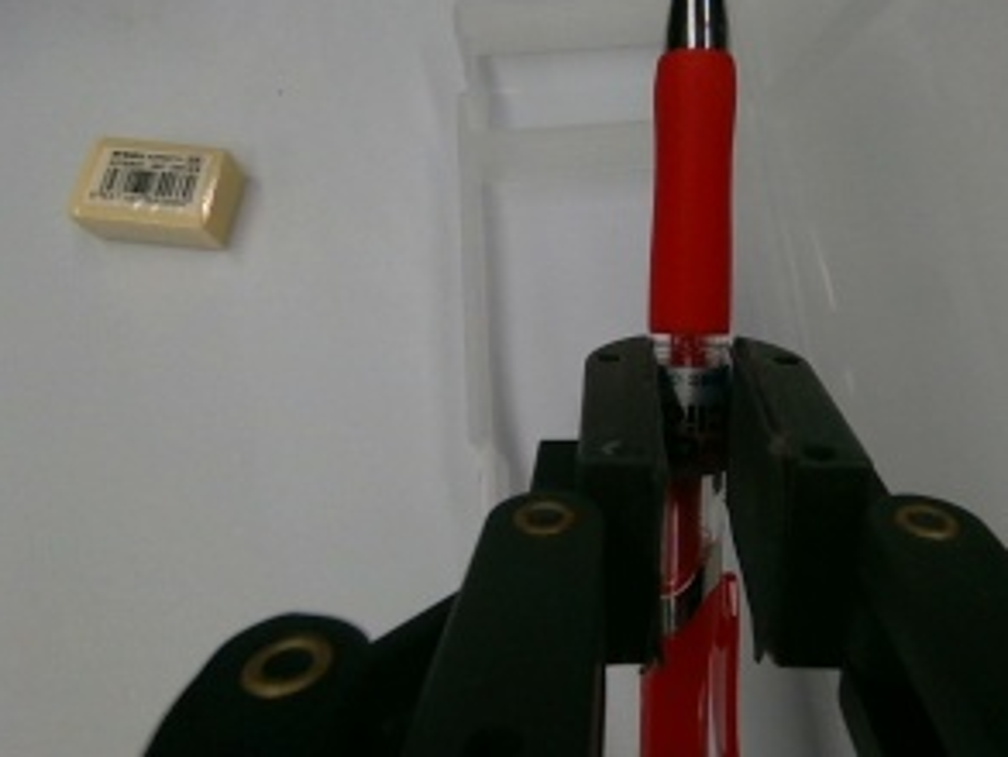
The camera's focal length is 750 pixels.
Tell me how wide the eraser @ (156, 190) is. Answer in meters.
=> 0.024 m
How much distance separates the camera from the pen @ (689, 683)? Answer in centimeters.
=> 8.8 cm
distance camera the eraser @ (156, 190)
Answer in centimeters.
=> 17.4 cm
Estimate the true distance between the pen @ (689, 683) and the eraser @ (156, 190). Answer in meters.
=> 0.163 m
